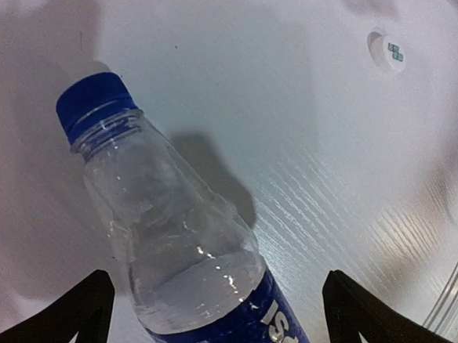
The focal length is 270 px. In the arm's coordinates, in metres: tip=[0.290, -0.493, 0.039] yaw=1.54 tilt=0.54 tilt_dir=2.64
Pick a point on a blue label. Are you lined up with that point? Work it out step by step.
Blue label: at (238, 327)
Spot straight below the gripper: (217, 289)
Offset right in the image ≈ 0.003 m
Offset up in the image ≈ -0.008 m
Image right, in the arm's axes = (cos(yaw), sin(yaw)) = (cos(1.54), sin(1.54)) = (0.031, 1.000)
Image up, in the arm's axes = (-sin(yaw), cos(yaw)) = (-1.000, 0.031)
Move = offset right × image right + offset up × image up = 0.003 × (0.031, 1.000) + (-0.008) × (-1.000, 0.031) = (0.008, 0.003) m
Goal = tip + move = (0.290, -0.493) + (0.008, 0.003) = (0.298, -0.490) m
Length of the move = √(0.008² + 0.003²) = 0.009 m
Lined up (within 0.02 m)? 0.009 < 0.02, so yes
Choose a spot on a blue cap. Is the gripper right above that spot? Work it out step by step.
Blue cap: at (101, 95)
Spot straight below the gripper: (217, 289)
Offset right in the image ≈ -0.043 m
Offset up in the image ≈ 0.074 m
Image right, in the arm's axes = (cos(yaw), sin(yaw)) = (cos(1.54), sin(1.54)) = (0.031, 1.000)
Image up, in the arm's axes = (-sin(yaw), cos(yaw)) = (-1.000, 0.031)
Move = offset right × image right + offset up × image up = -0.043 × (0.031, 1.000) + 0.074 × (-1.000, 0.031) = (-0.075, -0.041) m
Goal = tip + move = (0.290, -0.493) + (-0.075, -0.041) = (0.215, -0.534) m
Length of the move = √((-0.075)² + (-0.041)²) = 0.085 m
Lined up (within 0.02 m)? 0.085 ≥ 0.02, so no
